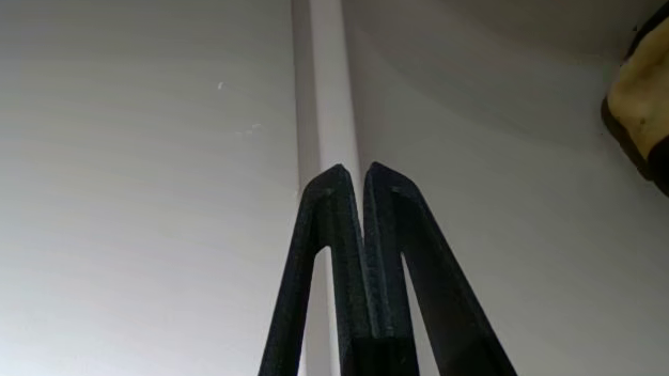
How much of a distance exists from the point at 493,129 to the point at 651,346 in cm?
15.8

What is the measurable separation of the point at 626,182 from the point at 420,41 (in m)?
0.16

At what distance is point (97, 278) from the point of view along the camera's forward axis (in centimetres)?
29.4

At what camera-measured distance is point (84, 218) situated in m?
0.31

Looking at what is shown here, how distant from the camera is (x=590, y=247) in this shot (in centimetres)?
40.7

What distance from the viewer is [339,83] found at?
1.013 feet

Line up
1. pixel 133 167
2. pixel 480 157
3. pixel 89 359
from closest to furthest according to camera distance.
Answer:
1. pixel 89 359
2. pixel 133 167
3. pixel 480 157

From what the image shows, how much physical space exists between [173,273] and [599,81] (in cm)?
34.3

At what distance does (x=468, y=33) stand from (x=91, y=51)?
24.6 centimetres

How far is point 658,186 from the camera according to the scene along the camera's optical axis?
446 mm

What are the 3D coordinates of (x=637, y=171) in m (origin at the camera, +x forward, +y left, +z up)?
(0.457, -0.195, 0.010)

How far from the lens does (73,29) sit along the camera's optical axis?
0.39 metres

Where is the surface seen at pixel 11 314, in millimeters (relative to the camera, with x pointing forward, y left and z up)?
(279, 136, -53)

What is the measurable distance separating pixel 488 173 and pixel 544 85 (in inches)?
4.00

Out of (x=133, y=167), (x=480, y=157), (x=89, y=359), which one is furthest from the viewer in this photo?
(x=480, y=157)

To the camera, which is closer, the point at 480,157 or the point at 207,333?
the point at 207,333

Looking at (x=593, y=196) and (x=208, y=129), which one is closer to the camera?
(x=208, y=129)

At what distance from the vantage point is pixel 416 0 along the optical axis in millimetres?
458

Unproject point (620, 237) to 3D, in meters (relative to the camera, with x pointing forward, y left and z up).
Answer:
(0.417, -0.169, -0.030)

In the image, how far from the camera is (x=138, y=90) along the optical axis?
14.34 inches

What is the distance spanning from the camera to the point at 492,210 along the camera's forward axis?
0.40 meters

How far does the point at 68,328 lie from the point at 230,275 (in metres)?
0.07

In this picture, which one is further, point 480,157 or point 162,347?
point 480,157
